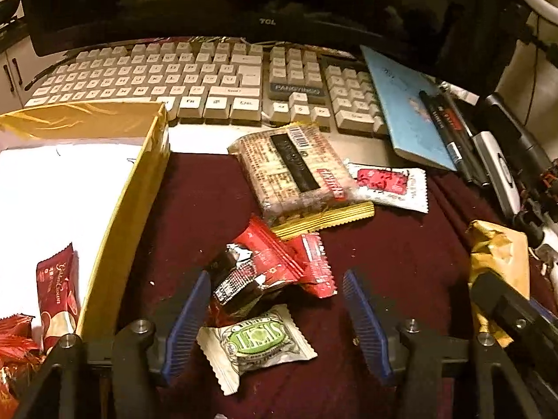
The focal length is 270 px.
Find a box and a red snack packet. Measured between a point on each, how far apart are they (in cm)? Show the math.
Box: pixel (44, 178), depth: about 16.7 cm
Red snack packet: pixel (317, 281), depth: about 13.1 cm
Offset in the image plane: about 22.7 cm
Depth offset = 16.7 - 13.1 = 3.6 cm
Distance = sqrt(offset in the image plane^2 + depth offset^2) = sqrt(22.7^2 + 3.6^2) = 23.0 cm
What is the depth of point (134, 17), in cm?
24.1
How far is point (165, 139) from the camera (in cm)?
18.2
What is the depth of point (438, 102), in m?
0.274
